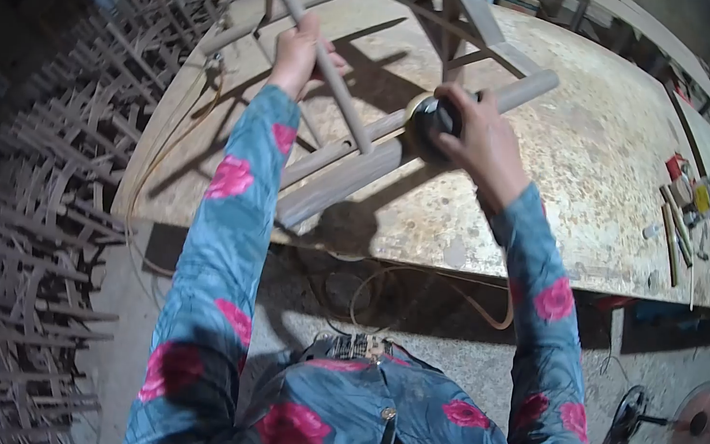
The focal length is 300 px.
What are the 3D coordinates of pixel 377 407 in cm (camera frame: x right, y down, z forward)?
(2.2, 15.6, 21.6)

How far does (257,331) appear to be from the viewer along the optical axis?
1261 mm

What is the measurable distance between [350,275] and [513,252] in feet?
3.555

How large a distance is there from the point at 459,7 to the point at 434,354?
1253 mm

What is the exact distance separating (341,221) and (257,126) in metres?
0.391

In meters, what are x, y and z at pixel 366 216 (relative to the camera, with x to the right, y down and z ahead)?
(0.025, -0.012, 0.650)

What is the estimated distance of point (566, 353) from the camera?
0.251m

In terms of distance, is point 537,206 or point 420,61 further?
point 420,61

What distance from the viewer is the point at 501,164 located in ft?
0.908

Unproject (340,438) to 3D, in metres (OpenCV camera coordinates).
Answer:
(-0.007, 0.156, 0.173)

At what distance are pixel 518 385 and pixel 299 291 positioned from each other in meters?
1.148

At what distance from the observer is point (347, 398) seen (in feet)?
0.743

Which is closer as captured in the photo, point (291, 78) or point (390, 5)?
point (291, 78)

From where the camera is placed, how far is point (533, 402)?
22.2cm

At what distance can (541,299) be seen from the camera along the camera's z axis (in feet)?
0.893

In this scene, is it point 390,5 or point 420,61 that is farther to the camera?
point 390,5

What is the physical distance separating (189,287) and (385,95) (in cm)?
70.4

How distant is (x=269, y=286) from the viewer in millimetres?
1326

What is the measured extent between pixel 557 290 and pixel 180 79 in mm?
1258

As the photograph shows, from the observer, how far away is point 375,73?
797 millimetres

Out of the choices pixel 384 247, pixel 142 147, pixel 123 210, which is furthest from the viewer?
pixel 142 147

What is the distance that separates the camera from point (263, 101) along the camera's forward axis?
27.9 cm

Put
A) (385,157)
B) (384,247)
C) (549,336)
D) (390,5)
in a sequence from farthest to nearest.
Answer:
(390,5), (384,247), (385,157), (549,336)
